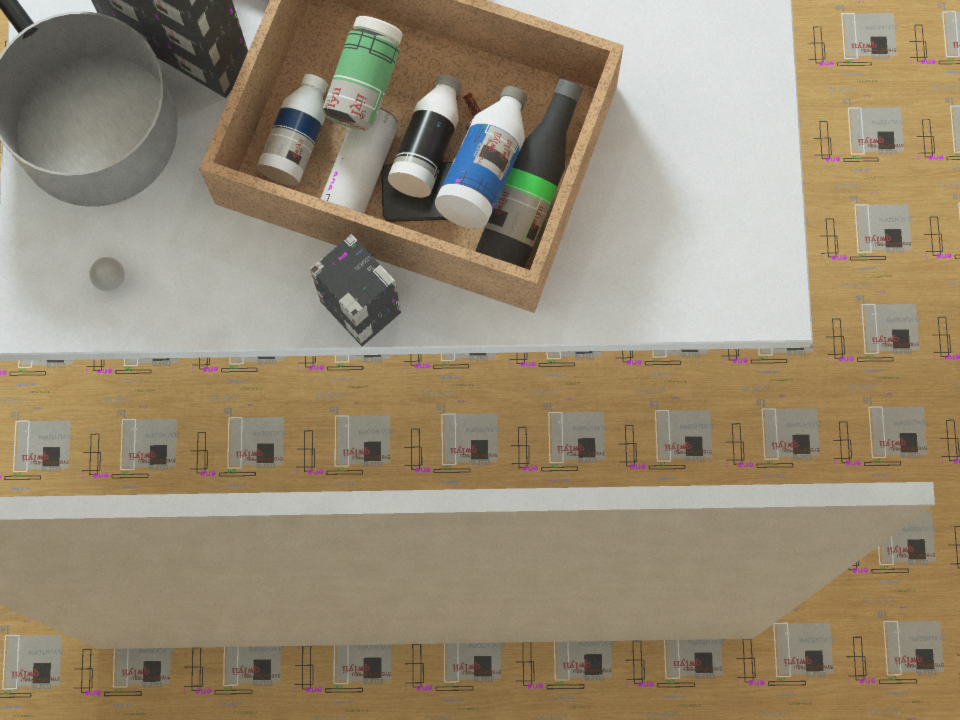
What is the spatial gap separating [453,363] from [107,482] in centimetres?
55.6

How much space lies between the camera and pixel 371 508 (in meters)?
1.60

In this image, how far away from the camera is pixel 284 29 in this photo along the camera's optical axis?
215.9 centimetres

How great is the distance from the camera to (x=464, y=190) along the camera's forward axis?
201.7cm

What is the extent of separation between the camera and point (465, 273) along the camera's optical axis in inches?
81.66

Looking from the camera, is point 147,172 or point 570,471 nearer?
point 147,172

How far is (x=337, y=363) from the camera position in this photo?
2.83 meters

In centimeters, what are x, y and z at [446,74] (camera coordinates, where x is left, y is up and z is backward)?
(4.0, 34.3, -220.2)

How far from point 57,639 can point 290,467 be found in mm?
428

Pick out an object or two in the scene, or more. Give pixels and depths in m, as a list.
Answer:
- bottle [294, 133]: 2.129 m

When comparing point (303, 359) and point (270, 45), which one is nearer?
point (270, 45)

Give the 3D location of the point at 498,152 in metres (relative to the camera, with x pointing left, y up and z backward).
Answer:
(-0.021, 0.231, -2.044)

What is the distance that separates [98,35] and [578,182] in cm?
59.1

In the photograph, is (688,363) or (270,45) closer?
(270,45)

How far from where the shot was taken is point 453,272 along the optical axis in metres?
2.09

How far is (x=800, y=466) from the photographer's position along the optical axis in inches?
109.47

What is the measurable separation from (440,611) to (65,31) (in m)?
0.84

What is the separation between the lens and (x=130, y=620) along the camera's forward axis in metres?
2.36
